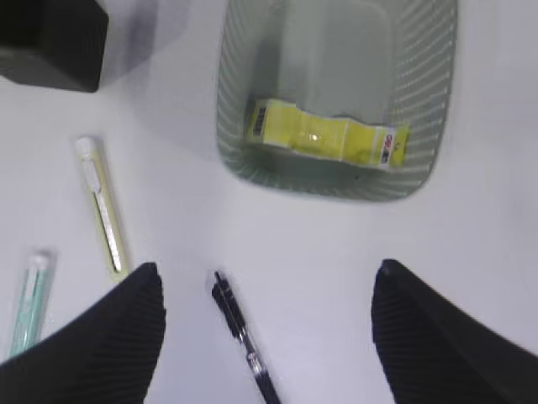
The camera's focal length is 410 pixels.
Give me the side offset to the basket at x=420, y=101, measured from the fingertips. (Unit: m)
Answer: Right: 0.140 m
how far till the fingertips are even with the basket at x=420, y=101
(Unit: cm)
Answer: ~25.8 cm
